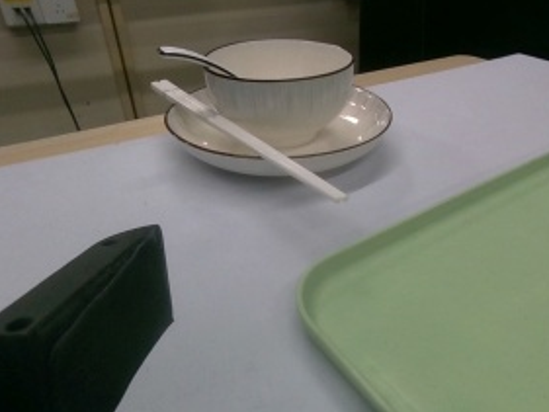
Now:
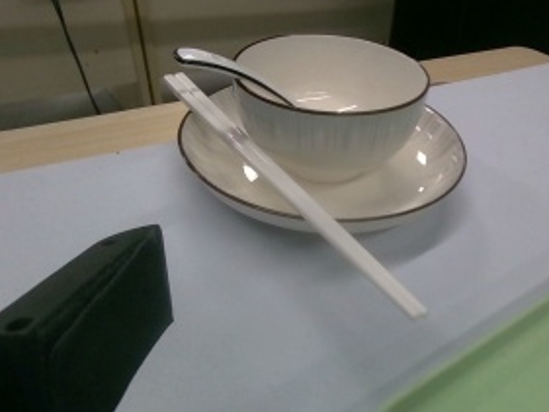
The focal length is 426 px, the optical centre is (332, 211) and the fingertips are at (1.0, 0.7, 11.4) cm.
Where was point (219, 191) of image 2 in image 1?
[197, 147]
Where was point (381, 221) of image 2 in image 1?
[324, 157]
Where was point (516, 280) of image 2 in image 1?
[434, 198]
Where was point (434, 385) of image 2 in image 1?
[358, 251]
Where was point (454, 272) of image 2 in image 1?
[386, 196]
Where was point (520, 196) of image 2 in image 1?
[443, 148]
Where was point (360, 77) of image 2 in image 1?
[302, 65]
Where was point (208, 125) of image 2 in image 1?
[187, 111]
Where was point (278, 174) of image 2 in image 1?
[242, 133]
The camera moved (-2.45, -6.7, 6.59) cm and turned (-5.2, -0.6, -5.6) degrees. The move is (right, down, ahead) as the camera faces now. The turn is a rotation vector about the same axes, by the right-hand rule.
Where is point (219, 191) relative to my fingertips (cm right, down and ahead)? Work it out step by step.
In image 1: (197, 147)
Lens distortion: small
Without the rotation = (197, 147) rotated by (5.2, 0.6, 5.6) degrees = (208, 94)
Disparity in y = 94 - 191 = -97 px
Pixels from centre = 94 - 211 = -117 px
Depth = (focal length × move down - pixels from centre × move ahead) / disparity = (426 × (-6.7) - (-117) × 6.59) / (-97) = (-2854.2 - (-771.03)) / (-97) = -2083.17 / (-97) = 21.5 cm
Right of the camera = (x - centre x) × depth / focal length = (219 - 332) × 21.5 / 426 = -5.7 cm
Down from the camera = (y - centre y) × depth / focal length = (191 - 211) × 21.5 / 426 = -1.0 cm
From the fingertips = (right, down, depth) - fingertips = (-5.7, -1.0, 21.5) - (1.0, 0.7, 11.4) = (-6.7, -1.7, 10.1) cm
Would the fingertips close on that exact spot? no
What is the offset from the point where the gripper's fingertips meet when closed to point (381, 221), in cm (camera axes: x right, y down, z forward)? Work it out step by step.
In image 1: (324, 157)
Lens distortion: small
Without the rotation = (324, 157) rotated by (5.2, 0.6, 5.6) degrees = (336, 117)
Disparity in y = 117 - 221 = -104 px
Pixels from centre = 117 - 211 = -94 px
Depth = (focal length × move down - pixels from centre × move ahead) / disparity = (426 × (-6.7) - (-94) × 6.59) / (-104) = (-2854.2 - (-619.46)) / (-104) = -2234.74 / (-104) = 21.5 cm
Right of the camera = (x - centre x) × depth / focal length = (381 - 332) × 21.5 / 426 = 2.5 cm
Down from the camera = (y - centre y) × depth / focal length = (221 - 211) × 21.5 / 426 = 0.5 cm
From the fingertips = (right, down, depth) - fingertips = (2.5, 0.5, 21.5) - (1.0, 0.7, 11.4) = (1.5, -0.2, 10.1) cm
Would the fingertips close on that exact spot? no
